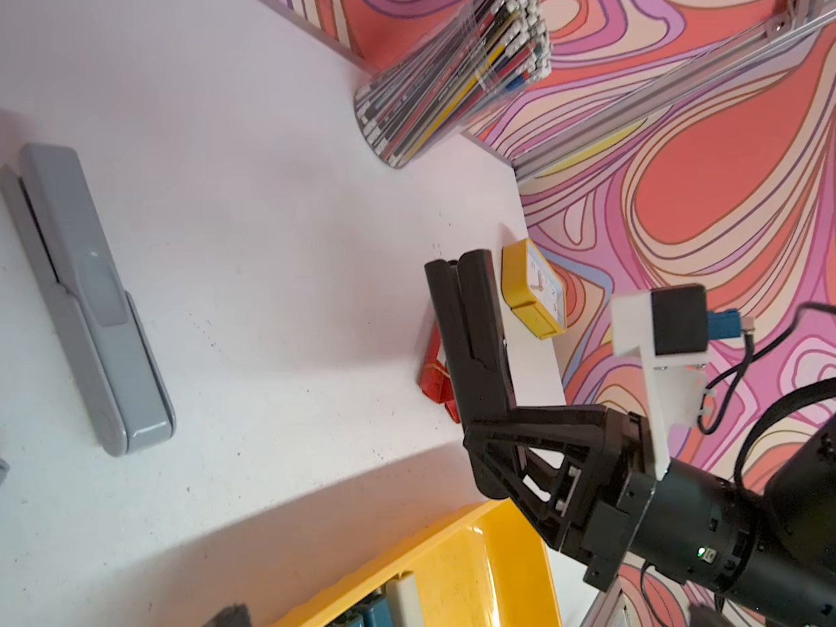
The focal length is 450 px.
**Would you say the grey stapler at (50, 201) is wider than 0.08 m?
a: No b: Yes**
a

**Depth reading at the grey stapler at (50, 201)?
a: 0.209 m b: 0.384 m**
a

